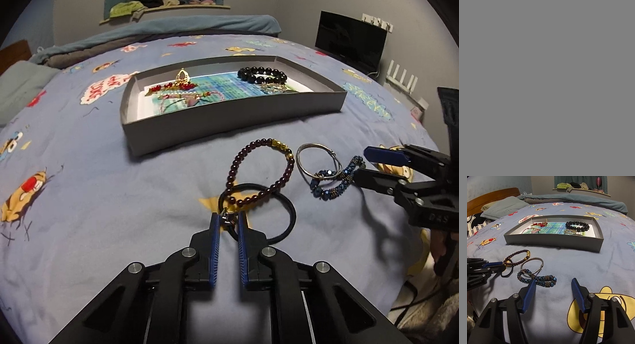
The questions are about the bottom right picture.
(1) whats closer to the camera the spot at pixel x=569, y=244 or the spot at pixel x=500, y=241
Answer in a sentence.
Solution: The spot at pixel x=569, y=244 is closer.
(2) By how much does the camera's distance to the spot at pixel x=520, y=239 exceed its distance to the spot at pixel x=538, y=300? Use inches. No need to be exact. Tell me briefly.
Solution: Looks like 4in.
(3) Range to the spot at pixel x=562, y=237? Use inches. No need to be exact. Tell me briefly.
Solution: Somewhere near 7in.
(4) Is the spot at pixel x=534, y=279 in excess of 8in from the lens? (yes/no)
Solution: no
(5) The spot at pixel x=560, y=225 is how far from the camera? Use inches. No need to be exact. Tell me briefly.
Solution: Looks like 12in.
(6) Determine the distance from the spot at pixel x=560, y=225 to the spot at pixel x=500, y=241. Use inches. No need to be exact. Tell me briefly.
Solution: 10in
